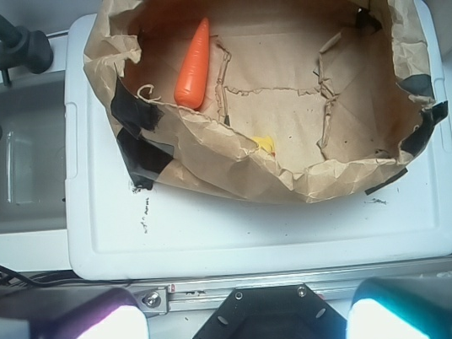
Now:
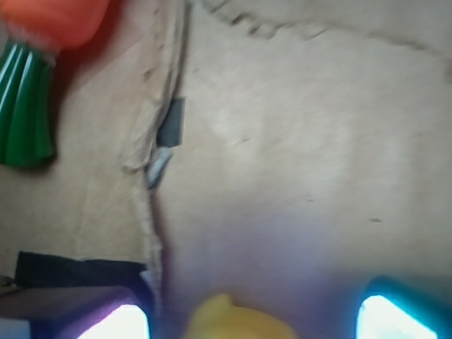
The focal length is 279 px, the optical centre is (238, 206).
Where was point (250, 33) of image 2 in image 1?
[241, 95]
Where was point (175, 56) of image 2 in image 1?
[224, 105]
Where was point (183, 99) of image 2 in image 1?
[228, 115]
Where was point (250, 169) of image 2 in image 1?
[250, 130]
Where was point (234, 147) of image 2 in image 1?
[245, 126]
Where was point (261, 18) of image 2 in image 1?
[244, 91]
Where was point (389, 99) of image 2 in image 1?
[283, 104]
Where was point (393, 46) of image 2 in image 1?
[281, 90]
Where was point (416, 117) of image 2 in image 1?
[292, 107]
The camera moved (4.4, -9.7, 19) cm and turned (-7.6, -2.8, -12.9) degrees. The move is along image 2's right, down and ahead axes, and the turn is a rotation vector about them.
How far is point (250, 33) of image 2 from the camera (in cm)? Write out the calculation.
In image 1: (241, 95)
Lens distortion: too large to triangulate
Depth ≈ 7.7 cm
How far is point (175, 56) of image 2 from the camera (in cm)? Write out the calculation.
In image 1: (224, 105)
Lens distortion: small
With the camera's turn undone = (224, 105) rotated by (7.6, 2.8, 12.9) degrees = (266, 62)
Shift in x = 266 - 175 = 91 px
Pixels from centre = 266 - 238 = 28 px
Depth = (focal length × move right - pixels from centre × move ahead) / shift = (279 × 4.4 - 28 × 19) / 91 = (1227.6 - 532) / 91 = 695.6 / 91 = 7.6 cm
